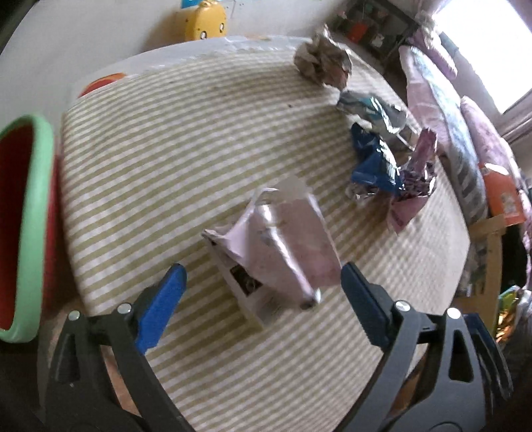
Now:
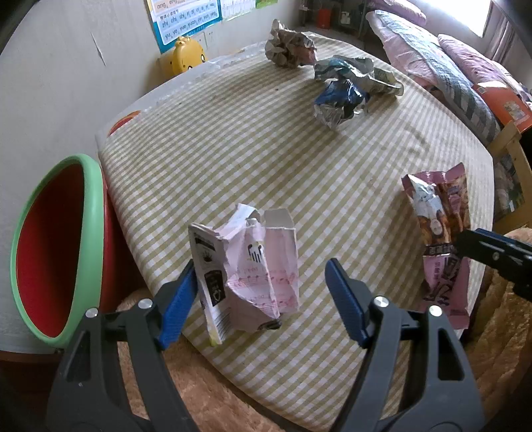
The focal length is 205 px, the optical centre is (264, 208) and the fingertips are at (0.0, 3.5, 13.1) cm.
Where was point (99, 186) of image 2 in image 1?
[46, 168]
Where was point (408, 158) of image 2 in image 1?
[397, 237]
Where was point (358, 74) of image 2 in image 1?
[388, 127]
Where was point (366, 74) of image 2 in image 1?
[397, 130]
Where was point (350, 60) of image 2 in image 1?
[385, 106]
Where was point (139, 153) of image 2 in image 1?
[103, 137]
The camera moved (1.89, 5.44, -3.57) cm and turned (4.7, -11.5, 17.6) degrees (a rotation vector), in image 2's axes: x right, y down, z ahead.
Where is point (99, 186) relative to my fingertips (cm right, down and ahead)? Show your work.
In image 1: (46, 168)
Lens distortion: too large to triangulate
Estimated depth ≈ 14.6 cm
Right of the camera ≈ -15.6 cm
Down from the camera ≈ -2.1 cm
Offset = (right, down, depth) − fingertips = (-15.6, -2.1, 14.6) − (0.0, 3.5, 13.1) = (-15.6, -5.6, 1.5) cm
Between the fingers? no
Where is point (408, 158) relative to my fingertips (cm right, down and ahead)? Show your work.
In image 1: (397, 237)
Lens distortion: too large to triangulate
Estimated depth ≈ 19.6 cm
Right of the camera ≈ 17.2 cm
Down from the camera ≈ -6.0 cm
Offset = (right, down, depth) − fingertips = (17.2, -6.0, 19.6) − (0.0, 3.5, 13.1) = (17.2, -9.5, 6.5) cm
Between the fingers? no
